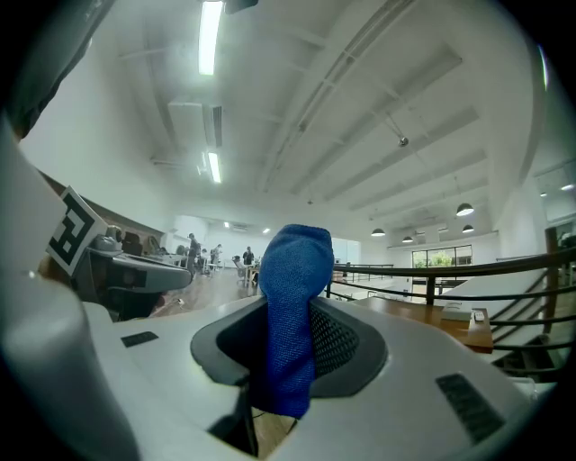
Less than 610 centimetres between the lens and the spot at pixel [246, 177]? Write 1 for yes and 0 for no.

1

Less than 6 centimetres between the lens and the cloth at [292, 316]? Write 1 for yes and 0 for no.

0

Less than 700 centimetres between the lens and the spot at pixel [240, 232]? Write 1 for yes and 0 for no.

1

Less than 15 centimetres between the lens and the spot at pixel [344, 346]? Write 1 for yes and 0 for no.

1

Less than 170 centimetres between the lens and the spot at pixel [172, 240]? Write 1 for yes and 0 for no.

0

Less than 480 centimetres between the lens and the spot at pixel [301, 118]? Write 1 for yes and 0 for no.

1

